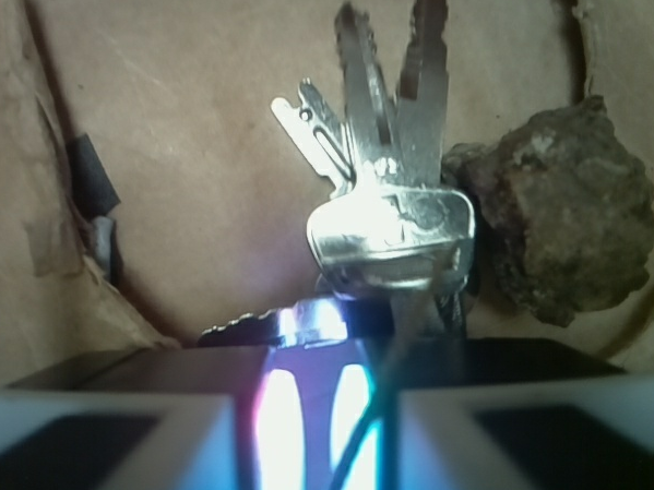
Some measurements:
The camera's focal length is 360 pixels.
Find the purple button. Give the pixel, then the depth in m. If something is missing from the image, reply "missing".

missing

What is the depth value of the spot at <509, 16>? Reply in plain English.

The distance between the camera and the spot at <509, 16> comes out to 0.070 metres.

